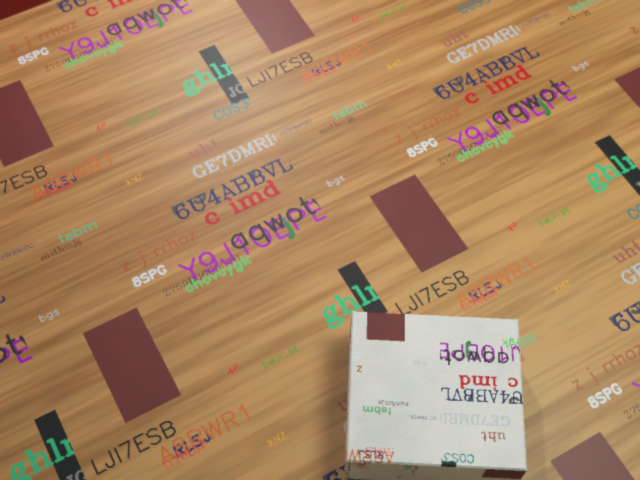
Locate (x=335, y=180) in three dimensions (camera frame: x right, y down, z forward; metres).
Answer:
(0.009, -0.033, 0.528)

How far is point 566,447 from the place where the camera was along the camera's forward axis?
0.455 meters

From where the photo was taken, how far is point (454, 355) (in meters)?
0.446

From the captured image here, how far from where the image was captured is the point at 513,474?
427 mm

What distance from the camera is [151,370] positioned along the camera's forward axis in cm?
47.3

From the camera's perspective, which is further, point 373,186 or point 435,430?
point 373,186

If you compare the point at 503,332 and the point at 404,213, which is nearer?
the point at 503,332

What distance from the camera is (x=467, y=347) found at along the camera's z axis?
0.448m

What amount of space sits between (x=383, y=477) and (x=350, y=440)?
30 millimetres

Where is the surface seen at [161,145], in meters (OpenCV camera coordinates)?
(-0.090, -0.054, 0.539)

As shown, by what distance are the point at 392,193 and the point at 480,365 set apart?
0.399 feet

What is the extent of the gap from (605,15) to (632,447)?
275mm

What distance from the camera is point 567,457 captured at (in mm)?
453

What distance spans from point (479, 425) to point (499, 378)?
2.5 cm

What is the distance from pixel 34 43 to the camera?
22.60 inches

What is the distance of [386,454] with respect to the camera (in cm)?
42.3

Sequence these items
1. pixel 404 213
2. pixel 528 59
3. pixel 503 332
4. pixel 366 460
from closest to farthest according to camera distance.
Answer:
pixel 366 460 < pixel 503 332 < pixel 404 213 < pixel 528 59
